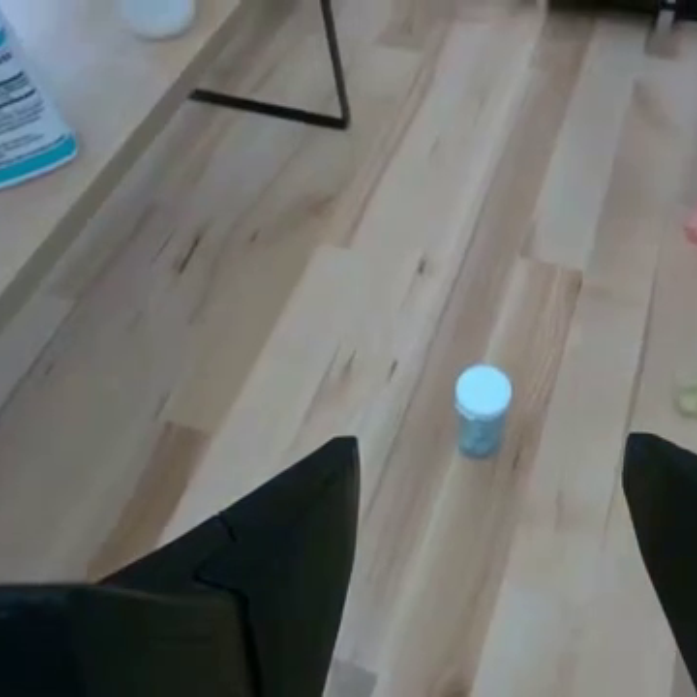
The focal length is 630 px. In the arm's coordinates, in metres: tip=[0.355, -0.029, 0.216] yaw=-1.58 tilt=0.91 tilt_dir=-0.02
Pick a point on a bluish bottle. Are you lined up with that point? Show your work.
Bluish bottle: pixel (483, 409)
Spot straight below the gripper: (452, 648)
Error right in the image ≈ 0.015 m
Error up in the image ≈ 0.095 m
Image right, in the arm's axes = (cos(yaw), sin(yaw)) = (cos(-1.58), sin(-1.58)) = (-0.009, -1.000)
Image up, in the arm's axes = (-sin(yaw), cos(yaw)) = (1.000, -0.009)
Move = error right × image right + error up × image up = 0.015 × (-0.009, -1.000) + 0.095 × (1.000, -0.009) = (0.095, -0.016) m
Goal = tip + move = (0.355, -0.029) + (0.095, -0.016) = (0.450, -0.045) m
Distance to move = √(0.095² + (-0.016)²) = 0.096 m
Lined up (within 0.02 m)? 0.096 ≥ 0.02, so no
